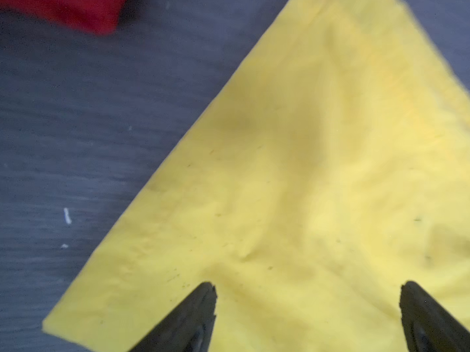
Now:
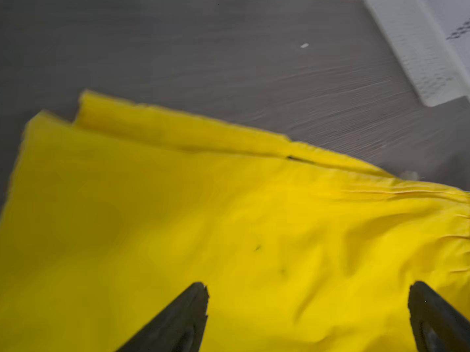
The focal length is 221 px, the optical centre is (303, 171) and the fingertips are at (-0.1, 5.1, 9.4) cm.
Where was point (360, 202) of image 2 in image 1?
out of view
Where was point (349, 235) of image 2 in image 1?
out of view
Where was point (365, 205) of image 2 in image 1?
out of view
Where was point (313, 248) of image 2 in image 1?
[464, 257]
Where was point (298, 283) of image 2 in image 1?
[438, 280]
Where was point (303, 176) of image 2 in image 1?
out of view
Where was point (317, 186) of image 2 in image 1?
out of view
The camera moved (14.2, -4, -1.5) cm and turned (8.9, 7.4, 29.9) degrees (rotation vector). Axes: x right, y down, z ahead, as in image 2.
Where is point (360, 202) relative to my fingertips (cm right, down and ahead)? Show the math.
In image 1: out of view, so can't triangulate
Estimated depth ~ 29.7 cm
Right of the camera ~ 7.6 cm
Down from the camera ~ 3.8 cm
Offset = (right, down, depth) - fingertips = (7.6, 3.8, 29.7) - (-0.1, 5.1, 9.4) = (7.7, -1.3, 20.3) cm
Would the fingertips close on that exact spot? no
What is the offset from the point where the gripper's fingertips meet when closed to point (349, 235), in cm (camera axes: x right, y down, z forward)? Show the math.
In image 1: out of view, so can't triangulate
Estimated depth ~ 28.1 cm
Right of the camera ~ 5.8 cm
Down from the camera ~ 7.6 cm
Offset = (right, down, depth) - fingertips = (5.8, 7.6, 28.1) - (-0.1, 5.1, 9.4) = (5.9, 2.5, 18.7) cm
Would the fingertips close on that exact spot? no
